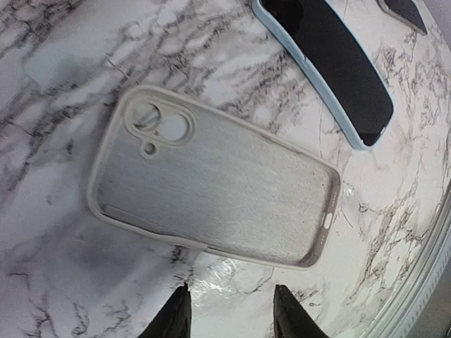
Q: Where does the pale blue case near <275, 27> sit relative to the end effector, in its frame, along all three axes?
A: right by 3.1 cm; up by 12.1 cm; forward by 11.5 cm
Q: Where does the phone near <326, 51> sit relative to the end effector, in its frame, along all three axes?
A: right by 7.3 cm; up by 10.8 cm; forward by 11.8 cm
